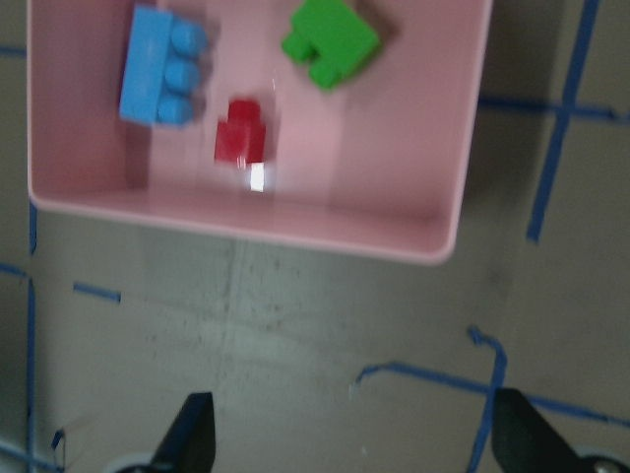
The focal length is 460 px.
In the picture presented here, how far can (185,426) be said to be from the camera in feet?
0.406

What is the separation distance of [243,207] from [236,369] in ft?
0.547

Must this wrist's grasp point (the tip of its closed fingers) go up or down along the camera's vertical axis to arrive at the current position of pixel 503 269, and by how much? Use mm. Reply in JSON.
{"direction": "up", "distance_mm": 31}

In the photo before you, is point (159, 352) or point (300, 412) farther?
point (159, 352)

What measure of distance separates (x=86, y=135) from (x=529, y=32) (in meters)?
0.370

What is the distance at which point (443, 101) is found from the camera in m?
0.364

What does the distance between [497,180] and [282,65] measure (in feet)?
0.670

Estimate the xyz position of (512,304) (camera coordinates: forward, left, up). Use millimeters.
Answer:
(376, -161, -55)

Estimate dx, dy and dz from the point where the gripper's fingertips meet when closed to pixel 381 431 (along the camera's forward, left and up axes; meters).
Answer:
(0.266, -0.048, -0.123)

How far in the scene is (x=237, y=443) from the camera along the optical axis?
0.471m

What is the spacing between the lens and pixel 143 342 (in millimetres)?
482

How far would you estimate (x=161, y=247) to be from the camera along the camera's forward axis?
0.458 m

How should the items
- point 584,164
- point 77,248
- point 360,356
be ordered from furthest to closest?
point 77,248, point 360,356, point 584,164

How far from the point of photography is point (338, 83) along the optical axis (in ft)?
1.187

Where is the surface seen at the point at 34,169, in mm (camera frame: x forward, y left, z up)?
(354, 219, 52)

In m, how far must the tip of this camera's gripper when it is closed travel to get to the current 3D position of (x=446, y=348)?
0.260

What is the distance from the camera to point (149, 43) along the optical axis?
38.9 cm

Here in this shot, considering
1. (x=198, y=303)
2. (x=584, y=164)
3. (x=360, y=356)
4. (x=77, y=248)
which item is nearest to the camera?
(x=584, y=164)

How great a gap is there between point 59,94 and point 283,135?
183 mm

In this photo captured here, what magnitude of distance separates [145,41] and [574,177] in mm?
366

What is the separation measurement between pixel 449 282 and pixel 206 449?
0.291 metres

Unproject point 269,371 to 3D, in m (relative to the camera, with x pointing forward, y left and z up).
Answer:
(0.447, 0.047, -0.131)

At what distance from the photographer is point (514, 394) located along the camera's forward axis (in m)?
0.138

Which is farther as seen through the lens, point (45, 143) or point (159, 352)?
point (159, 352)

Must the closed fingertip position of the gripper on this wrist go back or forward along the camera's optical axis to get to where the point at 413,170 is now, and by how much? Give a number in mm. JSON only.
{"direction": "forward", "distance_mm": 218}

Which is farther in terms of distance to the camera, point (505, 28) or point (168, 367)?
point (168, 367)

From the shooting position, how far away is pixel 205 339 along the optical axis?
0.461m
